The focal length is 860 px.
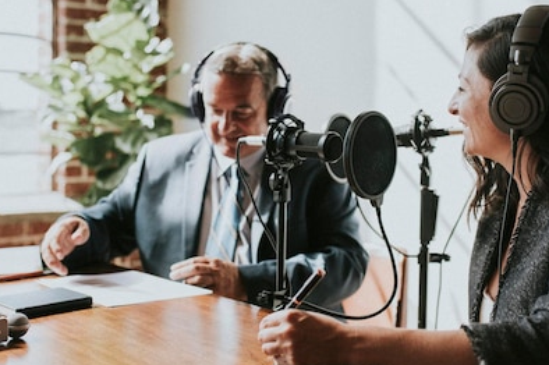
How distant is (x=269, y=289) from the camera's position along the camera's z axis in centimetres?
197

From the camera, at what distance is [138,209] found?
7.89 ft

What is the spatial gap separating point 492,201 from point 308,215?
65 cm

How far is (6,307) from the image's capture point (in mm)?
1771

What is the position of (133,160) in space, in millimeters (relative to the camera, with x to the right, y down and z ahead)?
(-632, -97, 3870)

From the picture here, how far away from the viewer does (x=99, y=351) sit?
1.46 m

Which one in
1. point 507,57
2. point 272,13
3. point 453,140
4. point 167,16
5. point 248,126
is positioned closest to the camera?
point 507,57

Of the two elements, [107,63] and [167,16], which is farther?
[167,16]

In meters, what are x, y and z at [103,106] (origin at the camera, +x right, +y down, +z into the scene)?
(-0.77, -0.34, 3.88)

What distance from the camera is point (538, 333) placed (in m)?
1.21

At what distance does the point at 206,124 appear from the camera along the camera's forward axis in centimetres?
231

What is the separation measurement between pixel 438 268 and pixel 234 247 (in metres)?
1.00

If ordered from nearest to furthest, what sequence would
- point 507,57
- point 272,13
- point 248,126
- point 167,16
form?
point 507,57 < point 248,126 < point 272,13 < point 167,16

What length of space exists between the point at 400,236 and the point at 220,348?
1.83 metres

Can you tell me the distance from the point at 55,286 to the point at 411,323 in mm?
1562

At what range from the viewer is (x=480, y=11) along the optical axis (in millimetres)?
2853

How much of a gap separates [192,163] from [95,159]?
1.59 meters

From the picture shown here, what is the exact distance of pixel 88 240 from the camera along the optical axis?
2.24 m

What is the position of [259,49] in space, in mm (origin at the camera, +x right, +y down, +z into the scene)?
(-39, -358, 2302)

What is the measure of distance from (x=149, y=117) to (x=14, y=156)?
925 mm

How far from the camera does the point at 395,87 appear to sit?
3.20 meters

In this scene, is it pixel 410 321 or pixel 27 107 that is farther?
pixel 27 107

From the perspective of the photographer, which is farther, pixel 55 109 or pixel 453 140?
pixel 55 109
